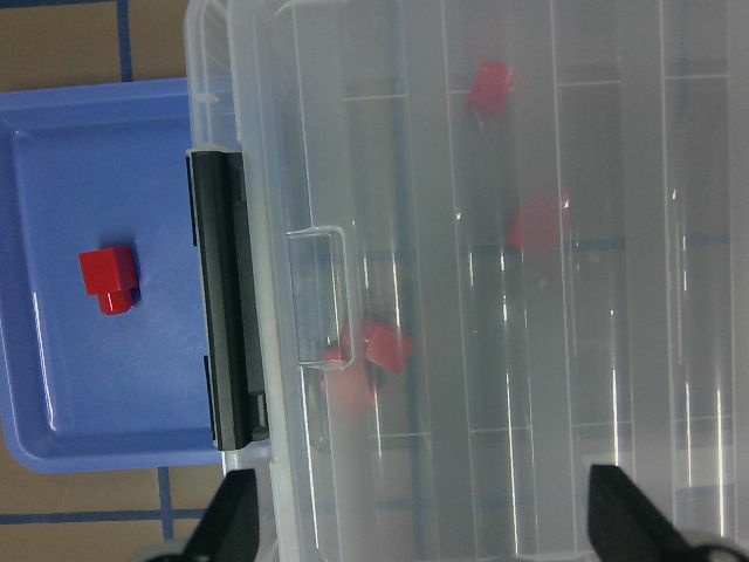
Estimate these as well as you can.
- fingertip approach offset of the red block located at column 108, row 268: 304 mm.
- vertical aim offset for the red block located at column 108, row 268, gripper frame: Up 38 mm.
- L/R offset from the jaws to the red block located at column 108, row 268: Left 241 mm.
